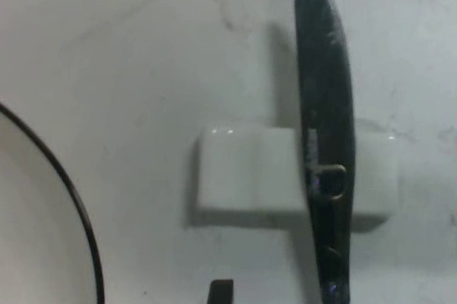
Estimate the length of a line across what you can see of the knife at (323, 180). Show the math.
Physical size ≈ 1.7 cm
Opposite edges: (305, 181), (354, 179)
Size in the image = √((354 - 305)² + (181 - 179)²) = 49 px
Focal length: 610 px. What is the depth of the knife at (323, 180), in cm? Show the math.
Depth = focal length · physical size / size in the image = 610 · 1.7 / 49 = 21.2 cm
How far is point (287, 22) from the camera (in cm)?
23.7
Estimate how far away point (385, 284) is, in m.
0.227
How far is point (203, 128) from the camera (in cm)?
23.1
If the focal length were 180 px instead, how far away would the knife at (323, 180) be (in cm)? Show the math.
Depth = focal length · physical size / size in the image = 180 · 1.7 / 49 = 6.2 cm
